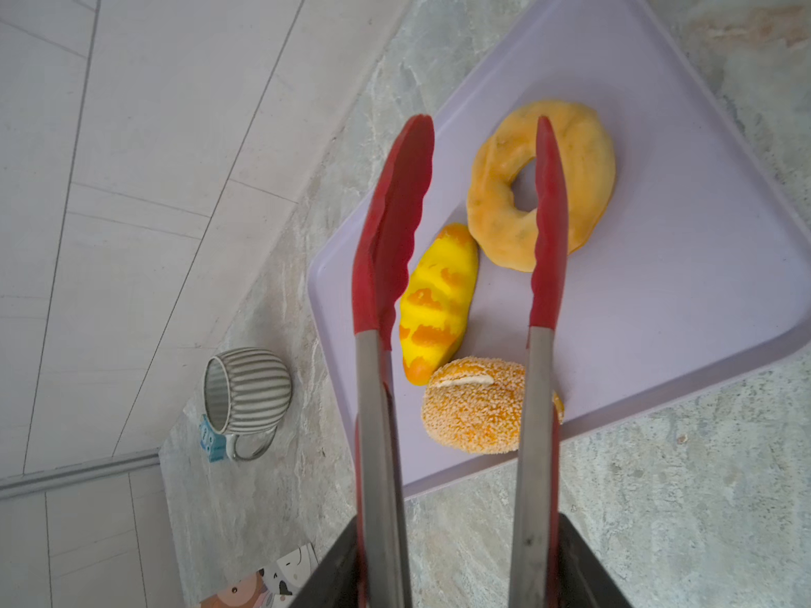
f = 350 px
Which should be considered closer to the gripper's fingertips, the ribbed grey cup or the striped loaf? the striped loaf
Relative to the ribbed grey cup, is the sesame bun farther from or closer to the camera? closer
Locate the striped loaf first; is the lilac tray at (678,280) on its left or right side in the image? right
does moving the lilac tray at (678,280) to the ribbed grey cup mean bringing it closer to the camera or farther from the camera? farther
